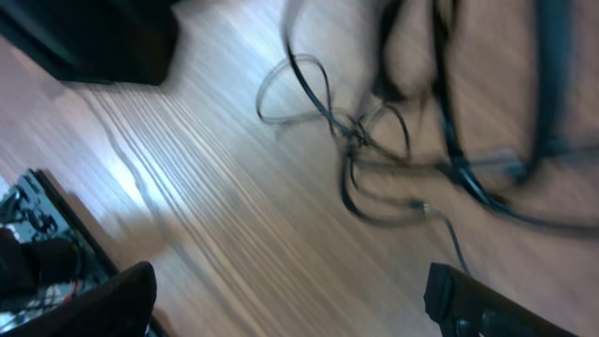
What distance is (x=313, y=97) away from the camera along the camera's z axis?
396 mm

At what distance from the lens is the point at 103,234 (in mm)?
434

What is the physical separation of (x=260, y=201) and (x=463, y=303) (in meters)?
0.33

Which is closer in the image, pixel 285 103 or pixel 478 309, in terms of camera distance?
pixel 478 309

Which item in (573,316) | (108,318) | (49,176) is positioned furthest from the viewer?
(49,176)

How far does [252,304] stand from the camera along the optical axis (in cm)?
39.0

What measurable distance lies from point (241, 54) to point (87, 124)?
25.8 centimetres

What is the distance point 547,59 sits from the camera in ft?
1.16

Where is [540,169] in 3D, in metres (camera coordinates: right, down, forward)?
(0.281, 0.002, 0.346)

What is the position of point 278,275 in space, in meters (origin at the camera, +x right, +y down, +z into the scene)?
(-0.023, 0.138, 0.387)

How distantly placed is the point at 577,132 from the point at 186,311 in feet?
1.73

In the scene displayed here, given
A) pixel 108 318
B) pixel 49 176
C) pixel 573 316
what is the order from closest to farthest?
pixel 108 318 < pixel 573 316 < pixel 49 176

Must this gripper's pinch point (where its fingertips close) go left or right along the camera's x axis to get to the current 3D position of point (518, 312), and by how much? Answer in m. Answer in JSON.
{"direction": "right", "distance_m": 0.048}

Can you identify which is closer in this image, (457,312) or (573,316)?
(457,312)

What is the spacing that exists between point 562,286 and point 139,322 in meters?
0.43

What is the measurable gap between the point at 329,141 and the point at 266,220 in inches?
5.14

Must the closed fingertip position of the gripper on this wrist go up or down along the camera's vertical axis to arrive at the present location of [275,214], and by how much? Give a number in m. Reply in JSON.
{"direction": "down", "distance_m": 0.026}

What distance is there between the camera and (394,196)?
370 mm

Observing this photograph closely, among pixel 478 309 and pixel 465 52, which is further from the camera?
pixel 465 52

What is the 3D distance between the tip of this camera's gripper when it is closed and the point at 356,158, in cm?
30.0

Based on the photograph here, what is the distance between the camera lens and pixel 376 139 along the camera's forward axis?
37.9 cm

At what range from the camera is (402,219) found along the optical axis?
0.37 meters

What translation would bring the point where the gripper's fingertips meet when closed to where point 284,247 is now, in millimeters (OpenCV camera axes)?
(-14, 67, 293)

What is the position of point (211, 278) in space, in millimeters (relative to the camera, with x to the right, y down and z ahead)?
(-113, 147, 401)

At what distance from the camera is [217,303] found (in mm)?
398

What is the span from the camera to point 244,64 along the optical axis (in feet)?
1.36

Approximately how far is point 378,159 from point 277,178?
0.13 meters
